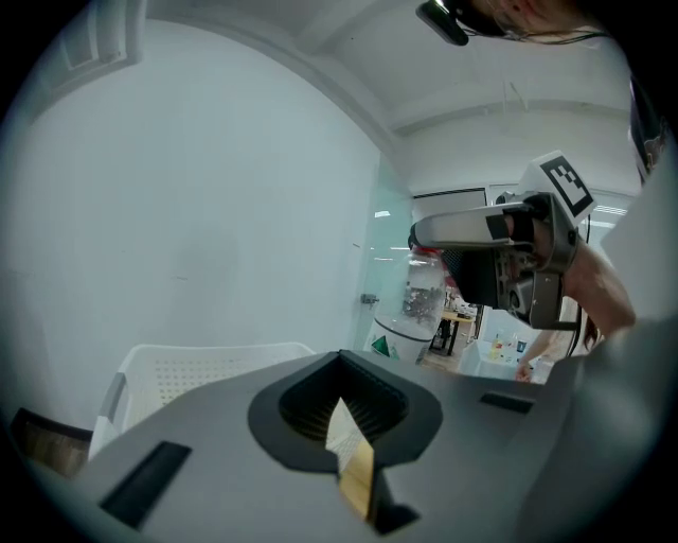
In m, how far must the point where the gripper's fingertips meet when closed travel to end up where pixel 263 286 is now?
0.784

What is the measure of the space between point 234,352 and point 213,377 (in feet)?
0.238

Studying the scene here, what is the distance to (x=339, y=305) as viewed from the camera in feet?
3.943

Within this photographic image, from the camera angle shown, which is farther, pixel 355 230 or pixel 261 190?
pixel 355 230

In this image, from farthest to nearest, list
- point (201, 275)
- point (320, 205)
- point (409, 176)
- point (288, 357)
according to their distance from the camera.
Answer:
point (409, 176) → point (320, 205) → point (201, 275) → point (288, 357)

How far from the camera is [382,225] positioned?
1418 millimetres

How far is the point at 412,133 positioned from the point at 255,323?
124.30 inches

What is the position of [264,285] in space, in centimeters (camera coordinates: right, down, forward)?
(-39.0, 7.3, 78.7)

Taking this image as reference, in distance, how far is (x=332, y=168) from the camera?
3.332 ft

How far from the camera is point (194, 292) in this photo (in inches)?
21.72

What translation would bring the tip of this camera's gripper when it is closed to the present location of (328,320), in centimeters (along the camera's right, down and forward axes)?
(-8.2, 30.5, 102.7)

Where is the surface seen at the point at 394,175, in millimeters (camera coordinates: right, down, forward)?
(588, -1022, 1497)

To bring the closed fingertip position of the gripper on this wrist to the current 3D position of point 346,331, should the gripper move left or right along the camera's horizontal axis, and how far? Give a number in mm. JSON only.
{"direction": "right", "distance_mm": 58}

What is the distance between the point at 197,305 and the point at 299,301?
1.781ft

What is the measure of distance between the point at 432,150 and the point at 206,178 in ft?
8.438

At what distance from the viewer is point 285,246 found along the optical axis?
854 mm

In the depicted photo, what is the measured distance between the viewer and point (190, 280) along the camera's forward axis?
1.762ft

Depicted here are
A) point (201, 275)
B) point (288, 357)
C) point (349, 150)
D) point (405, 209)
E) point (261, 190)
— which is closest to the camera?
point (288, 357)

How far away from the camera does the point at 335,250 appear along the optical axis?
111.9cm

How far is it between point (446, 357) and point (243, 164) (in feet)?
12.807

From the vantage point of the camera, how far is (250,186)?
677mm

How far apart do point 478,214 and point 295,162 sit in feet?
3.314

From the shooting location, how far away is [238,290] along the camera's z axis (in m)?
0.696

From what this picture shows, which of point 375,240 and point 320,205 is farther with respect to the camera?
point 375,240

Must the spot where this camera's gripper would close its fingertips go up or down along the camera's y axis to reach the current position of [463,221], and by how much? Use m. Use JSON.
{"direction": "up", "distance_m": 0.093}

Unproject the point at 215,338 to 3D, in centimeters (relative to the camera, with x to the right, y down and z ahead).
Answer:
(-58.8, 32.0, 61.8)

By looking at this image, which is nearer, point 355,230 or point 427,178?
point 355,230
